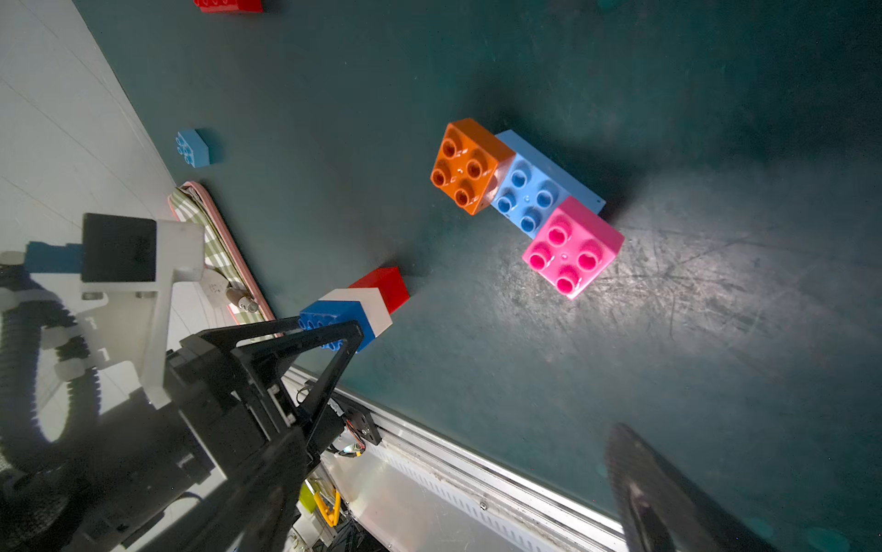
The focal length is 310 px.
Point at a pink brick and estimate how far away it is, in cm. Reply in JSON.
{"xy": [574, 248], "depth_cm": 14.0}
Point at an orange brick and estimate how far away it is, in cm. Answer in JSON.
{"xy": [470, 171], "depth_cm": 15.1}
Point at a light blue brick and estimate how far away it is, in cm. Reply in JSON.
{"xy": [191, 146], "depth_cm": 41.4}
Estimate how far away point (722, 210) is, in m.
0.134
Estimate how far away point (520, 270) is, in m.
0.208
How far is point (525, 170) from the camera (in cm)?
15.6
